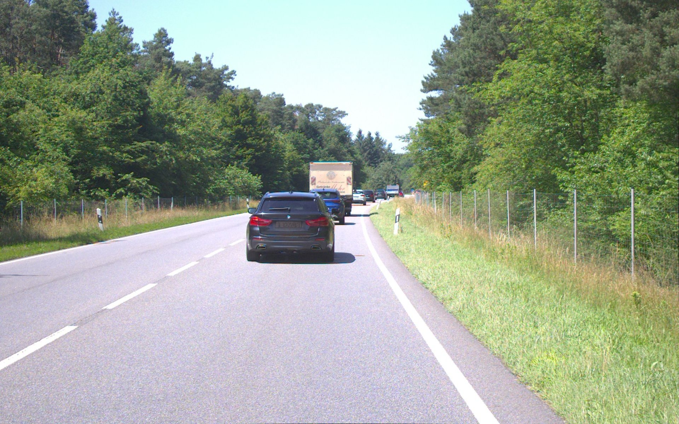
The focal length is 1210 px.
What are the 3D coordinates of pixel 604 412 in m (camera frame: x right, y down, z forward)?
(1.70, 1.29, 7.71)

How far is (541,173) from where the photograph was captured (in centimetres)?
4373

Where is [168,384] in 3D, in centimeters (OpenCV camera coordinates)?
(-132, 137, 948)

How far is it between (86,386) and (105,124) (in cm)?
6734

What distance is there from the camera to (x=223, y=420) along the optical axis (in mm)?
8036

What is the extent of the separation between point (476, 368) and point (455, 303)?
571 centimetres

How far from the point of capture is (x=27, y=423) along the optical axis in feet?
25.8

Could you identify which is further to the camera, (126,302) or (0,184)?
(0,184)

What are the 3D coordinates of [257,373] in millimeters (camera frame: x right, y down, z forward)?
(-664, 1366, 10059)

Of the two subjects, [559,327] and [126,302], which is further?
[126,302]

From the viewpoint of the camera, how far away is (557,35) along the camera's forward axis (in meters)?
44.0

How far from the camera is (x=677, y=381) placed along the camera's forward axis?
29.7 feet

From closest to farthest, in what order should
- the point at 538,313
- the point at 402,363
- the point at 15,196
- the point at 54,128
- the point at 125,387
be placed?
the point at 125,387, the point at 402,363, the point at 538,313, the point at 15,196, the point at 54,128

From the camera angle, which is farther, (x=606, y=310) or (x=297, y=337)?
(x=606, y=310)

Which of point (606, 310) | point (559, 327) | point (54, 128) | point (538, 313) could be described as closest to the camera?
point (559, 327)

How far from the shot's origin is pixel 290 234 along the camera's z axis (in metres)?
24.4

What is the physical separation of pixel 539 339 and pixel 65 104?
60458 millimetres

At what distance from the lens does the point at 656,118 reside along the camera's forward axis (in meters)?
32.7

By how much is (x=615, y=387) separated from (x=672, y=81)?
22.5m

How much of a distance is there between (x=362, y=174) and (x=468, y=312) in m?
56.1

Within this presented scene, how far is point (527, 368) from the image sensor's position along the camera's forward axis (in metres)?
10.0

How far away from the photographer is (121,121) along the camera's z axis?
76.1 metres

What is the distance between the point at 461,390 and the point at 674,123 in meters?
29.2
